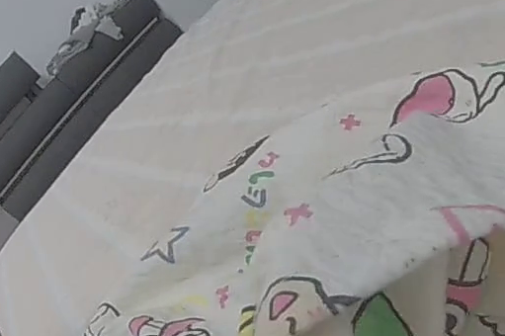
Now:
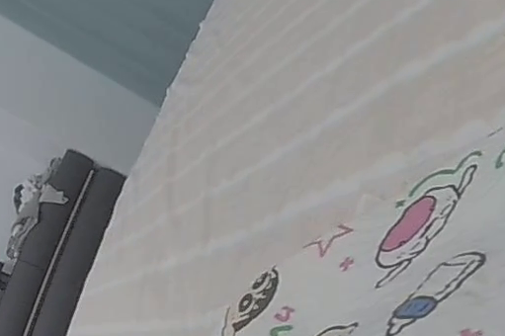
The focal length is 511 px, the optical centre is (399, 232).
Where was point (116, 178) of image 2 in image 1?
[174, 31]
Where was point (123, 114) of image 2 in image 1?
out of view
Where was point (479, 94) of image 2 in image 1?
out of view
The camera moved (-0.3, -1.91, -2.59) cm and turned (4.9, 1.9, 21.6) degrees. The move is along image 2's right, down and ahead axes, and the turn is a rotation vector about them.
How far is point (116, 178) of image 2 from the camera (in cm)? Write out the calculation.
Same point in image 1: (174, 31)
Lens distortion: too large to triangulate
Depth by eye: about 235.1 cm
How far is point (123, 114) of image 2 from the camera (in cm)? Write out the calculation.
Same point in image 1: out of view, so can't triangulate
Depth by eye: about 245.6 cm
